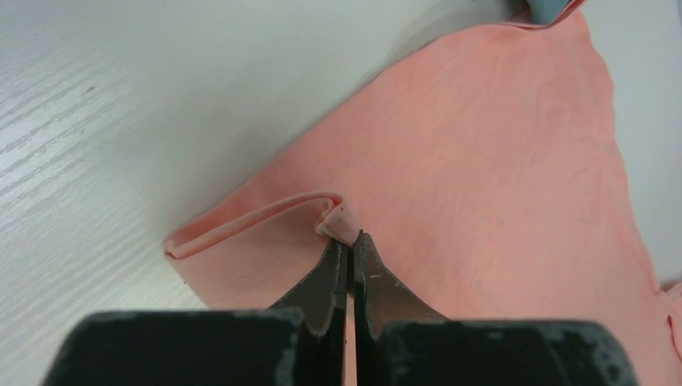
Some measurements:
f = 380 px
Checking the spot at pixel <202, 101> against the spot at pixel <624, 96>, the one with less depth is the spot at pixel <202, 101>.
Judging by eye, the spot at pixel <190, 48> is 17.3 centimetres from the camera.
In this image, the depth of the spot at pixel <315, 39> is roughly 19.9 centimetres.
